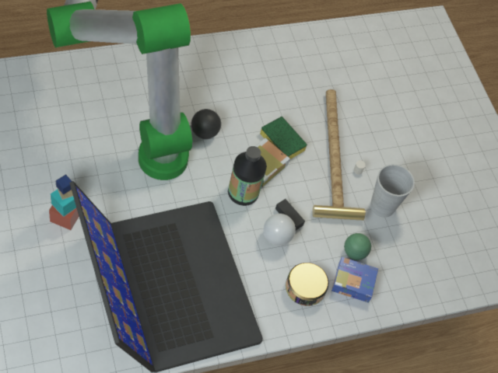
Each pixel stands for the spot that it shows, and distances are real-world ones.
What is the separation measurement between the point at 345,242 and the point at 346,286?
9.9cm

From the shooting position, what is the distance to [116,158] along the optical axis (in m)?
1.996

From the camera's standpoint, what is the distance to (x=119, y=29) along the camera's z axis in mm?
1790

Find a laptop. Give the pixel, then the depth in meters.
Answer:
(169, 284), 1.841 meters

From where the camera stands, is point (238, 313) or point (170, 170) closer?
point (238, 313)

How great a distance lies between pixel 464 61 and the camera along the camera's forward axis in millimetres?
2286

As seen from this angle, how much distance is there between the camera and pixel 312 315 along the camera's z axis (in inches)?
73.31

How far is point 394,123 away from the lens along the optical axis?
7.058 feet

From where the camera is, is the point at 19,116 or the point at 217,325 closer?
the point at 217,325

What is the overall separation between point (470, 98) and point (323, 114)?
14.74 inches

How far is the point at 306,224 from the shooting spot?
1973mm

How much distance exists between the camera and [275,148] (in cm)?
203.3

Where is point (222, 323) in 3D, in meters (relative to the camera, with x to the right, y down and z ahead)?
(-0.053, 0.269, 1.812)

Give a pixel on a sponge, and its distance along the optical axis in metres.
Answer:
(284, 137), 2.054 metres

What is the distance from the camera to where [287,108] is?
2132 mm

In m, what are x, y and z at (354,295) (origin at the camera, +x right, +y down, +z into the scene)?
(0.215, 0.223, 1.885)

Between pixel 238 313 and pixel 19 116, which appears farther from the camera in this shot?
pixel 19 116

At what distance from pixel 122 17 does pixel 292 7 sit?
1.697m

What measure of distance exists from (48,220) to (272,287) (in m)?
0.478
